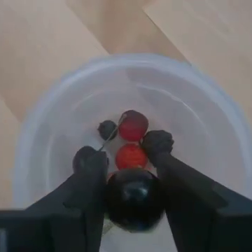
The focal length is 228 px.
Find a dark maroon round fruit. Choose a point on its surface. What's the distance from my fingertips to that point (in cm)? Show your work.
Where the fingertips would meet: pixel (137, 164), depth ≈ 10.9 cm
Dark maroon round fruit: pixel (132, 198), depth ≈ 8.4 cm
Forward = object depth - fingertip depth = 8.4 - 10.9 = -2.5 cm
Right of the fingertips ≈ -0.4 cm
Down from the fingertips ≈ 0.8 cm
Straight-line distance = √(forward² + right² + down²) = √((-2.5)² + (-0.4)² + 0.8²) = 2.7 cm
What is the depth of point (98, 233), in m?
0.069
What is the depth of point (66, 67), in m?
0.190
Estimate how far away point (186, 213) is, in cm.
6.9
